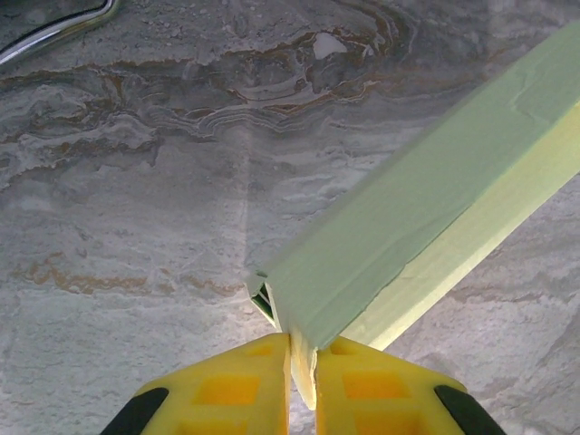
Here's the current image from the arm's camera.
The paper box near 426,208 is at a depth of 4.1 in.
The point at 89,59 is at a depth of 8.4 in.
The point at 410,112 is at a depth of 9.1 in.
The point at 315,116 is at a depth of 8.9 in.
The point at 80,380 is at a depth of 7.5 in.
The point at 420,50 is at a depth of 9.4 in.
